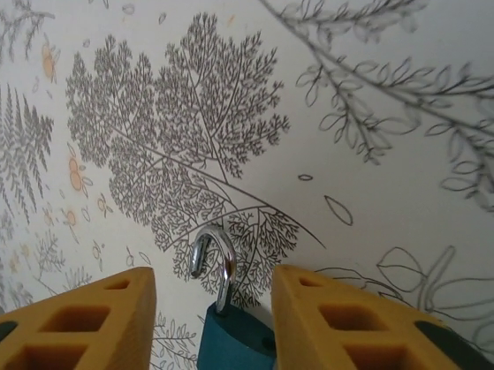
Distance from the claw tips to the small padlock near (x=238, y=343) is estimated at 2.1 centimeters.
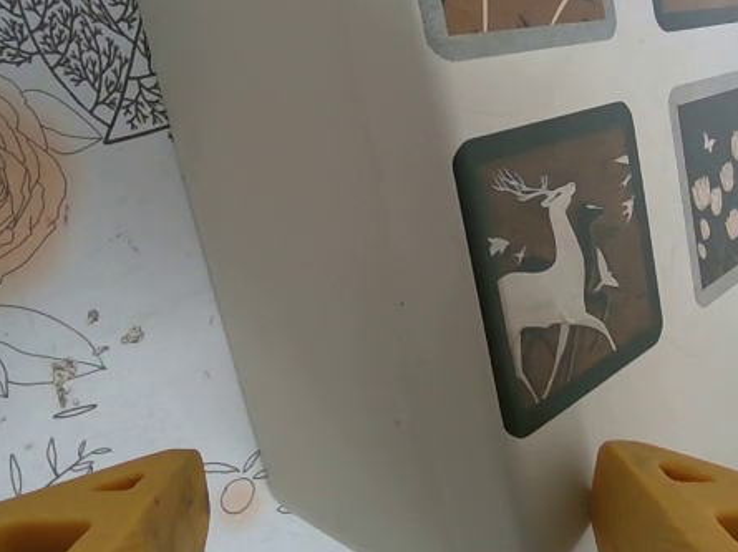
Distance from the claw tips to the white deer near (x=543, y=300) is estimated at 3.3 centimeters.
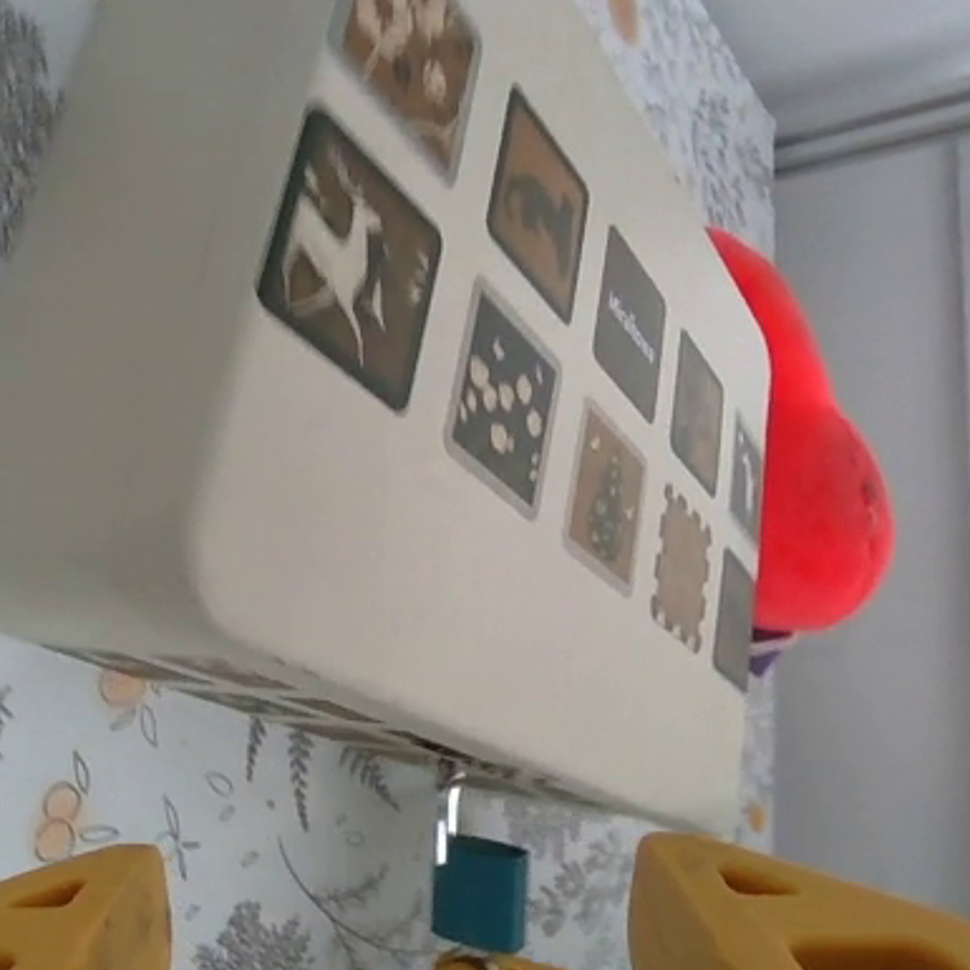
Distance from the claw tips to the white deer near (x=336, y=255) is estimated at 10.3 centimeters.
